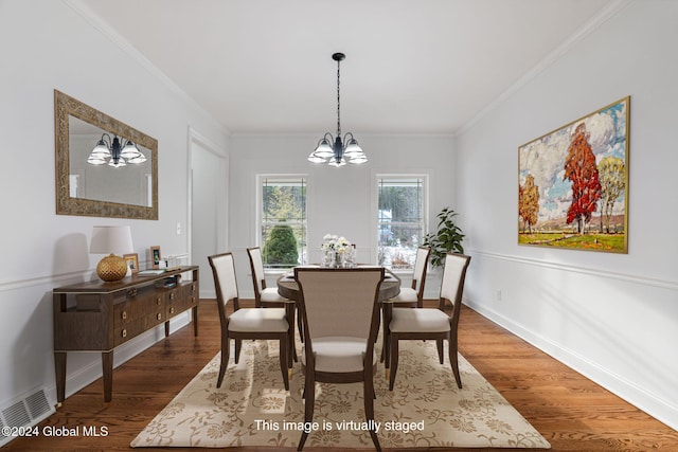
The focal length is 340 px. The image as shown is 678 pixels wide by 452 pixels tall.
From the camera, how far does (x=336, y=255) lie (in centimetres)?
321

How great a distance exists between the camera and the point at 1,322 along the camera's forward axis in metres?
1.99

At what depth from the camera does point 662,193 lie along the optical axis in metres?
2.17

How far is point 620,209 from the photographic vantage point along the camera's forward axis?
97.8 inches

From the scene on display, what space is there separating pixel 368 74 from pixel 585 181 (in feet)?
7.36

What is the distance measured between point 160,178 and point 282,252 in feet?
8.59

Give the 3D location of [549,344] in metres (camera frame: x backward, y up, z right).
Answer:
(-3.27, -1.13, 2.01)

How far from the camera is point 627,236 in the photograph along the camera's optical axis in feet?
7.95

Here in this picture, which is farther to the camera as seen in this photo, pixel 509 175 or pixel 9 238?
pixel 509 175

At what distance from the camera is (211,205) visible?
231 inches

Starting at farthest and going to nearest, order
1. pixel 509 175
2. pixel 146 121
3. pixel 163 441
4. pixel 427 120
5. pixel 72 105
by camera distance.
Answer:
pixel 427 120, pixel 509 175, pixel 146 121, pixel 72 105, pixel 163 441

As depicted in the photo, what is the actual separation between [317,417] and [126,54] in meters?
3.40

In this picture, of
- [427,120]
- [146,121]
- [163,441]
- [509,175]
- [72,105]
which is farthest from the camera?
[427,120]

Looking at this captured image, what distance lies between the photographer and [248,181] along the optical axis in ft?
19.1

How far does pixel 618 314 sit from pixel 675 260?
618 millimetres

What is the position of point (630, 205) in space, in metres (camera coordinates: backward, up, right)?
(-2.40, 0.14, 2.04)

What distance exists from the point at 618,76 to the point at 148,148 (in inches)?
161

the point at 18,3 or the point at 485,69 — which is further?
the point at 485,69

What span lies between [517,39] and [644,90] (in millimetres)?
1075

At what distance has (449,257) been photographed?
9.78 ft

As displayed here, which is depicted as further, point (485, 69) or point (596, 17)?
point (485, 69)

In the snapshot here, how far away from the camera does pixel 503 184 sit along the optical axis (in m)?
4.23

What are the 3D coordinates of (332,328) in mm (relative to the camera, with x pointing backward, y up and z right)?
(-2014, -604, -40)
